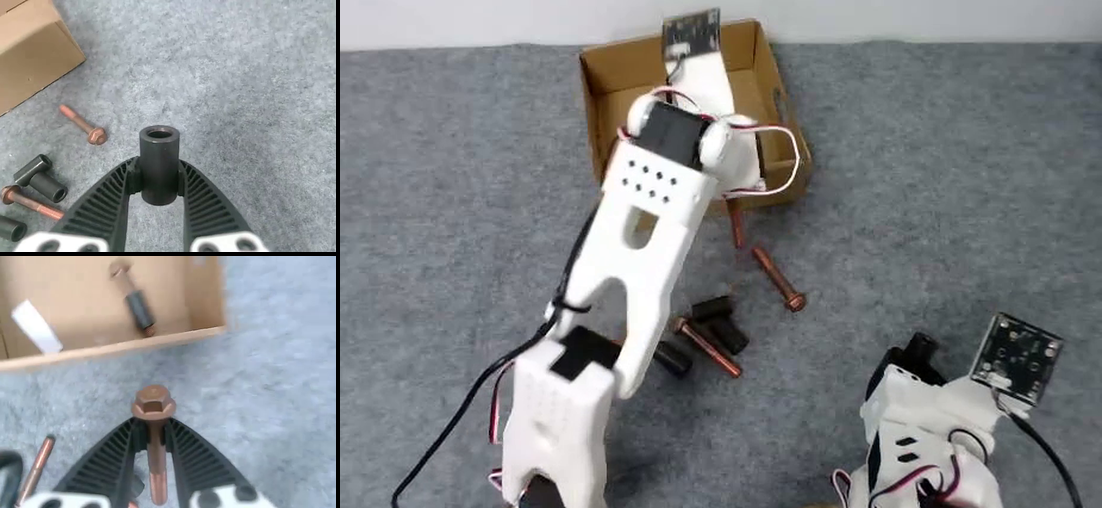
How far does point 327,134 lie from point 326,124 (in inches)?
0.40

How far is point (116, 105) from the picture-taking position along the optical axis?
0.27 m

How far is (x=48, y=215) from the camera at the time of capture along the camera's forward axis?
230 millimetres

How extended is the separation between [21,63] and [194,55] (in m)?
0.19

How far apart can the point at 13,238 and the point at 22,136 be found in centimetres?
11.4

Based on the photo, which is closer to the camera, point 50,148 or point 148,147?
point 148,147

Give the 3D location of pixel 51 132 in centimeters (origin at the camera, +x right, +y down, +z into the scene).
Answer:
(-14.1, 0.8, 27.4)

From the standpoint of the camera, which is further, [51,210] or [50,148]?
[50,148]

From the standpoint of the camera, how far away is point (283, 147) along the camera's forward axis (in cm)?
22.4

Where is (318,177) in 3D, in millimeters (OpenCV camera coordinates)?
(128, 45, 209)

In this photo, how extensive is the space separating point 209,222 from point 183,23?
0.28m

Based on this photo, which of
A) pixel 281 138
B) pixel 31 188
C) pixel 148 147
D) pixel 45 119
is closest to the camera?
pixel 148 147

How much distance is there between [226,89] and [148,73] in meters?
0.10

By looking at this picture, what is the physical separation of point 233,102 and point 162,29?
0.457 feet

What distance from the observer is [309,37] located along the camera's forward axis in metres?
0.27

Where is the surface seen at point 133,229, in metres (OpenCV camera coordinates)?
(-0.036, 0.095, 0.219)

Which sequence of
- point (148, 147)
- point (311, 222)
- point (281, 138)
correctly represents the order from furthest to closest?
point (281, 138), point (311, 222), point (148, 147)

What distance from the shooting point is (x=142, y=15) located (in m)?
0.32

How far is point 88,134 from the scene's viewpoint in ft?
0.84

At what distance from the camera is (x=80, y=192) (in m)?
0.24

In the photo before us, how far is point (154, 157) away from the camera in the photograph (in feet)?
0.33

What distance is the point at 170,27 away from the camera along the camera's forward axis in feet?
1.01
